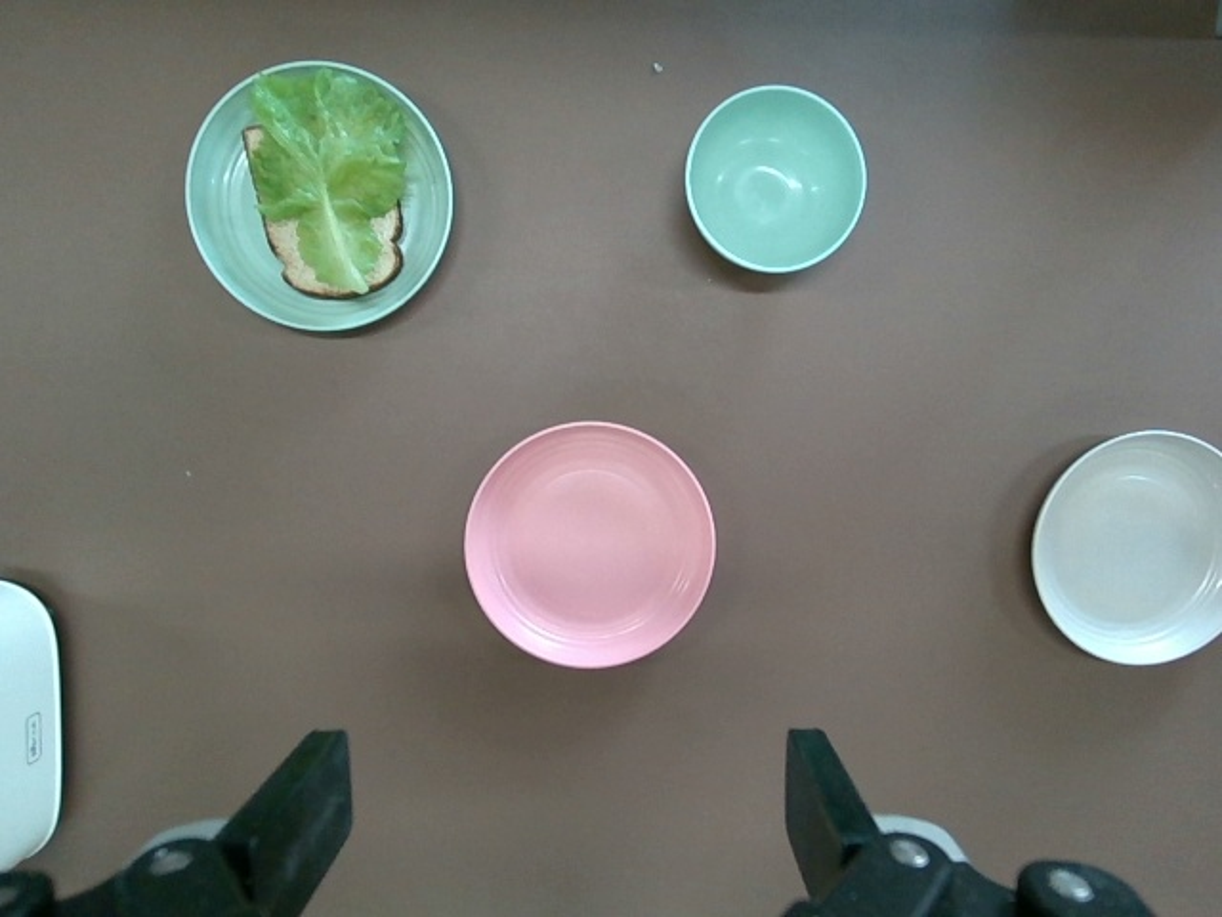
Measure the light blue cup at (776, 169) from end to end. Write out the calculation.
Actual span ≈ 13.5 cm
Endpoints: (776, 86), (776, 272)
Span in the image = 272 − 86 = 186 px
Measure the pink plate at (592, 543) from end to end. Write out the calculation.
Actual span ≈ 19.6 cm
Endpoints: (502, 632), (676, 458)
Span in the image = √((676 − 502)² + (632 − 458)²) = 246 px
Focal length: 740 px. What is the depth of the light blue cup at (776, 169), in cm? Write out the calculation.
Depth = focal length × actual span / span in the image = 740 × 13.5 / 186 = 53.7 cm
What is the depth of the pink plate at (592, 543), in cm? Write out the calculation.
Depth = focal length × actual span / span in the image = 740 × 19.6 / 246 = 59.0 cm
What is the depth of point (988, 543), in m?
0.621
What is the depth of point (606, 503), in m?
0.606
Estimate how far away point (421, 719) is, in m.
0.616
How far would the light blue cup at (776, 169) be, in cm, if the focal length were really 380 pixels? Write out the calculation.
Depth = focal length × actual span / span in the image = 380 × 13.5 / 186 = 27.6 cm
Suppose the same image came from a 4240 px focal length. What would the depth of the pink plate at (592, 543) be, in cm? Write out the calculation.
Depth = focal length × actual span / span in the image = 4240 × 19.6 / 246 = 337.8 cm
